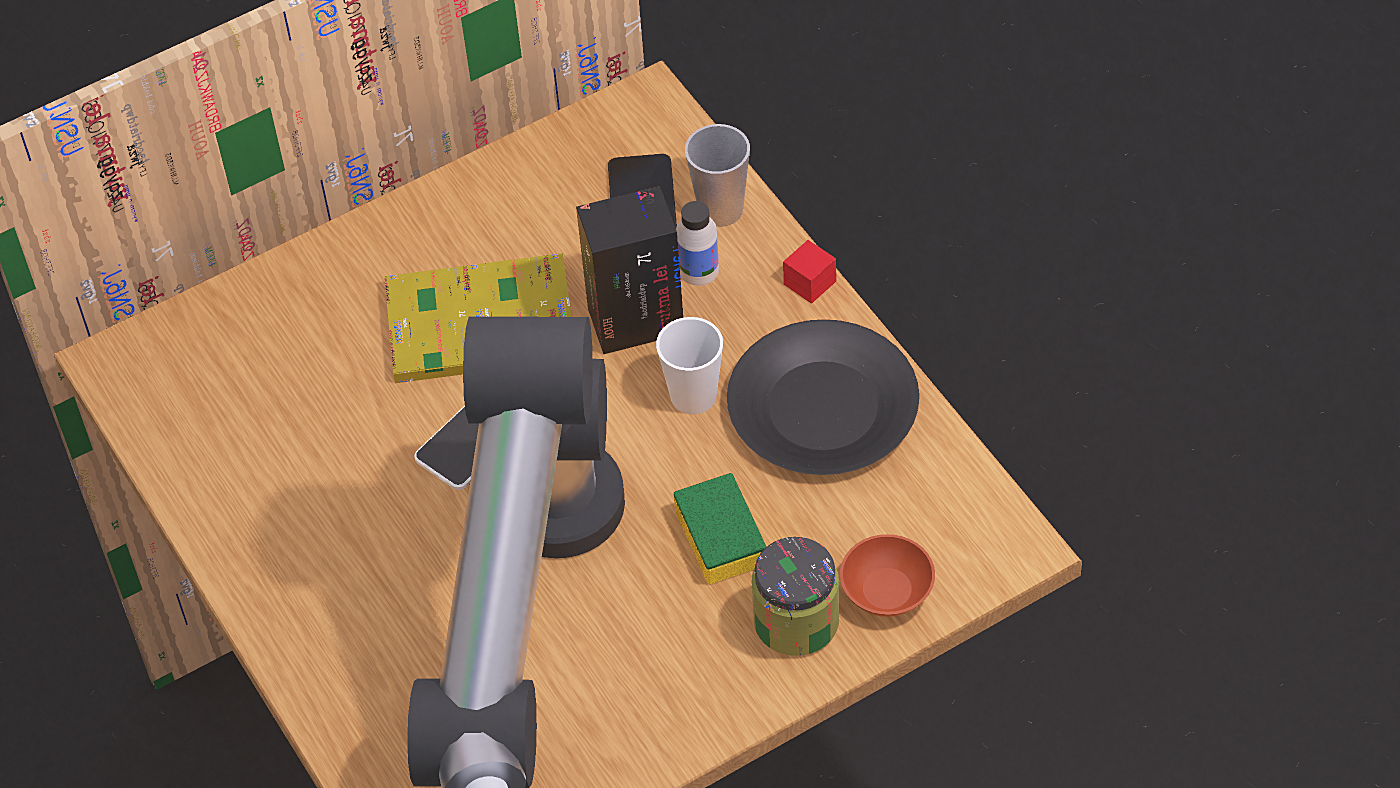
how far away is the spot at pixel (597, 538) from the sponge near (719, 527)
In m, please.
0.13 metres
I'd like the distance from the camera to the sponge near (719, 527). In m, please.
3.06 metres
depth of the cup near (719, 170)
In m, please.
3.33 metres
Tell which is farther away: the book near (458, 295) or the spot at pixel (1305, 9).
The spot at pixel (1305, 9)
